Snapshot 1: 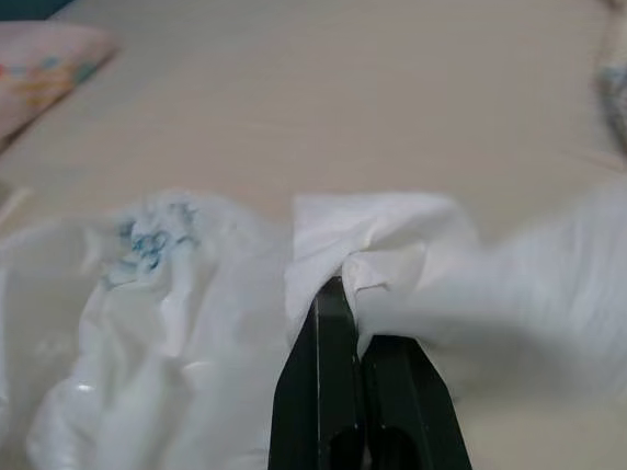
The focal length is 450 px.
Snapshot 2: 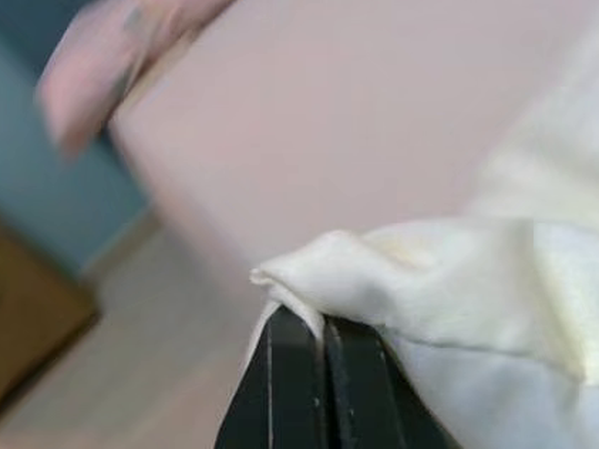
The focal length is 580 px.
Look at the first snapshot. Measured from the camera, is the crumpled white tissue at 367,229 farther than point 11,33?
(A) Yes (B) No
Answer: B
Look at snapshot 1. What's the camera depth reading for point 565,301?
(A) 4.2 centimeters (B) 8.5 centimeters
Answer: B
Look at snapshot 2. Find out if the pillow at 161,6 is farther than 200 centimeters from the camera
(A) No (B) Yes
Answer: A
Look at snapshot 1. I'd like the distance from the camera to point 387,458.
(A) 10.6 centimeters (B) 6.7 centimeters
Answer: B
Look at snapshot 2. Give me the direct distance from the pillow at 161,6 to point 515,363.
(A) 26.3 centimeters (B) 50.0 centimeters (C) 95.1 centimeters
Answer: C
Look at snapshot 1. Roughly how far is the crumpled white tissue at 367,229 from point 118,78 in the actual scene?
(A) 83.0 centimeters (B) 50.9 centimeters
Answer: A
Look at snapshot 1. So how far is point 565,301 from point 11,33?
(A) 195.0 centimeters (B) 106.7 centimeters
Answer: B
